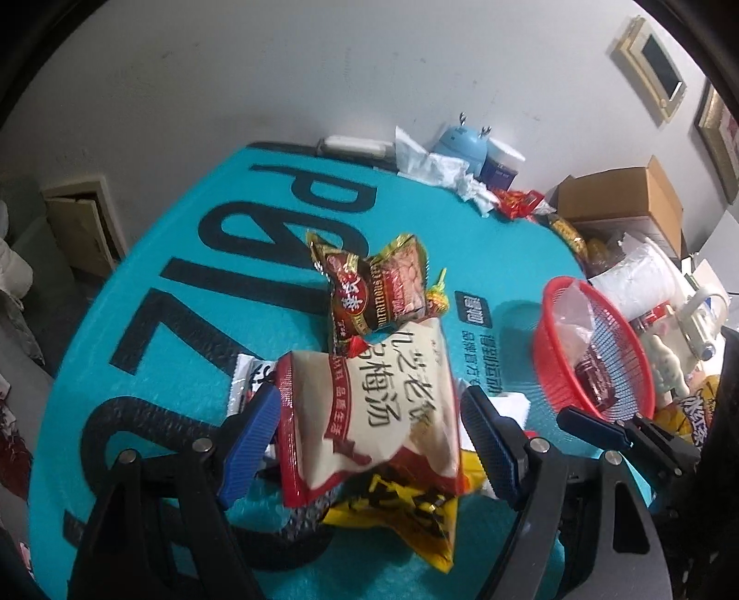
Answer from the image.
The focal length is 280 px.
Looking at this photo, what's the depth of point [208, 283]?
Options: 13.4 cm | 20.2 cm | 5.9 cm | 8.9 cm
20.2 cm
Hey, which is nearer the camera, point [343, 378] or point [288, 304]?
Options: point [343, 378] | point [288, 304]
point [343, 378]
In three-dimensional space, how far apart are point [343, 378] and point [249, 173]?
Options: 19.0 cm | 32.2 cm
32.2 cm
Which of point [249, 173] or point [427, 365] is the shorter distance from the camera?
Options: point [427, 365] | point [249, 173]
point [427, 365]
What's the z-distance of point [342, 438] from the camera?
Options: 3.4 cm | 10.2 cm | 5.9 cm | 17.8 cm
10.2 cm
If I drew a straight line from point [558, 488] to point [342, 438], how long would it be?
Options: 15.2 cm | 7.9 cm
7.9 cm
